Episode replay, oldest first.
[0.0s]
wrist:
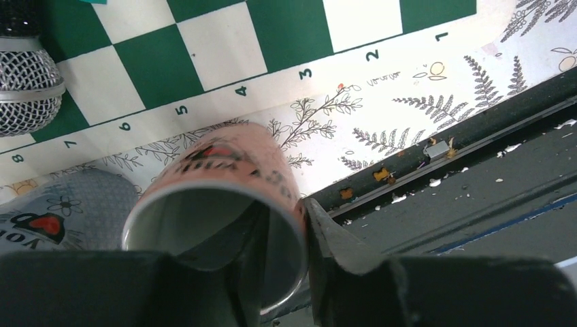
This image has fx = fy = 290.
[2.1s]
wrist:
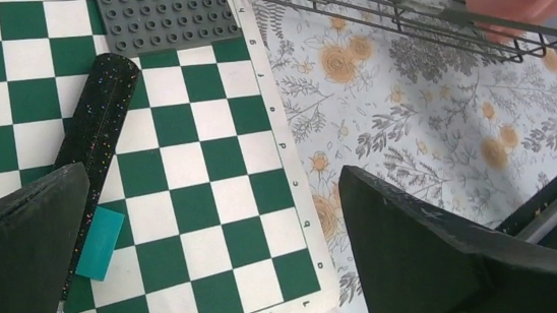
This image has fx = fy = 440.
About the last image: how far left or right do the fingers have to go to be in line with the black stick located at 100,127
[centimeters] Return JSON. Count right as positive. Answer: {"right_cm": -8.4}
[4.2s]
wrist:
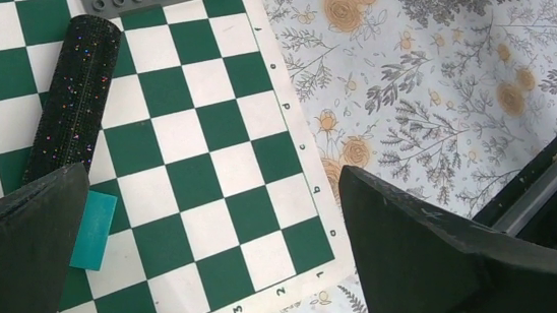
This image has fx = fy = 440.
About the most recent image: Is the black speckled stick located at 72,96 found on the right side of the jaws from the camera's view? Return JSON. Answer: {"estimate": false}
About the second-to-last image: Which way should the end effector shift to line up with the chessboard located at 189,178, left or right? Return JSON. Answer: {"estimate": "left"}
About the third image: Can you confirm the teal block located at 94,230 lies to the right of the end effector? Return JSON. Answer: {"estimate": false}
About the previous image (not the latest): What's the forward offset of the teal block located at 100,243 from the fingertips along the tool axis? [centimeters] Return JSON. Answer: {"estimate_cm": 5.4}
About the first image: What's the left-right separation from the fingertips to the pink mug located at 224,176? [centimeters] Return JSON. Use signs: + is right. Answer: {"right_cm": -2.0}
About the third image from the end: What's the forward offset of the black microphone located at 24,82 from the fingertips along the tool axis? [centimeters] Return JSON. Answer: {"estimate_cm": 2.8}
